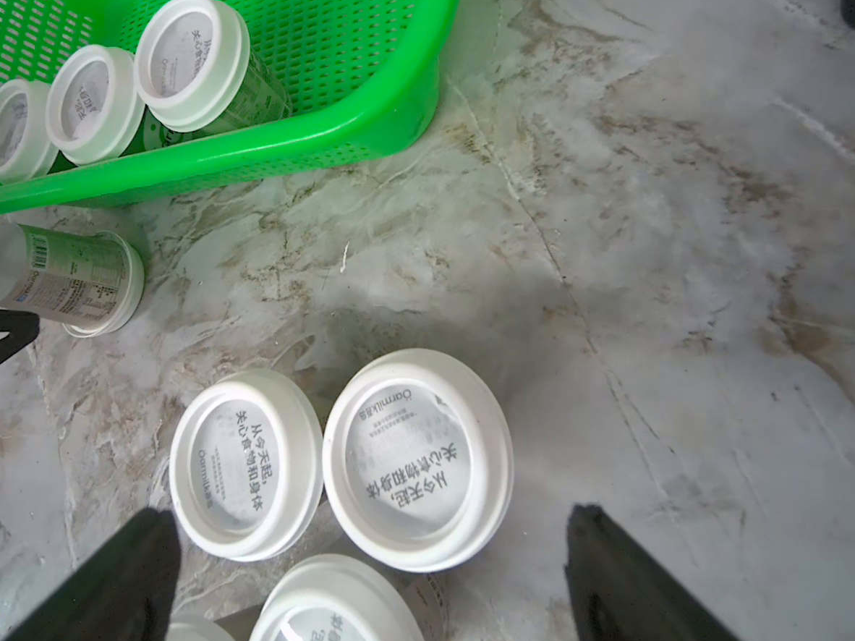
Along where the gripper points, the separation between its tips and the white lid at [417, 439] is 71 millimeters.
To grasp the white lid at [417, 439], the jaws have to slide right.
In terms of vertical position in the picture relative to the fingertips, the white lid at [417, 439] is further up.
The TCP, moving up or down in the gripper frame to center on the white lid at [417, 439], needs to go 50 millimeters down.
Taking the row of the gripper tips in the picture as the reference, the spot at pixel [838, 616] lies below it.
